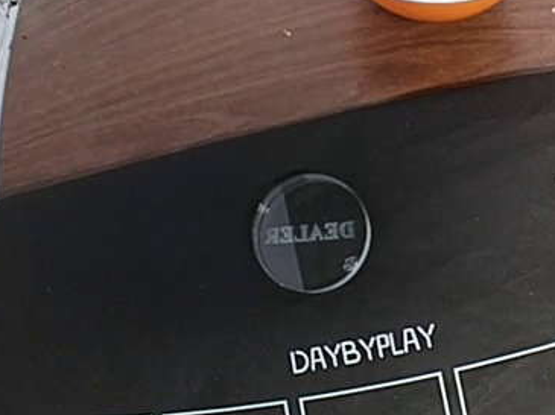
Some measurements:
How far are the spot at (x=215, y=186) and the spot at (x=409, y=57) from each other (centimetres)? 13.3 centimetres
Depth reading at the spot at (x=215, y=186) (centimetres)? 28.1 centimetres
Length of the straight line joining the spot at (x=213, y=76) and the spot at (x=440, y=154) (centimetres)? 14.8 centimetres
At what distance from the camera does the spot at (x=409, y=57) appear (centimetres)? 27.9 centimetres
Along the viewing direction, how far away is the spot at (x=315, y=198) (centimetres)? 26.1 centimetres
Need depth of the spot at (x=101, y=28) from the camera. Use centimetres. 35.5 centimetres
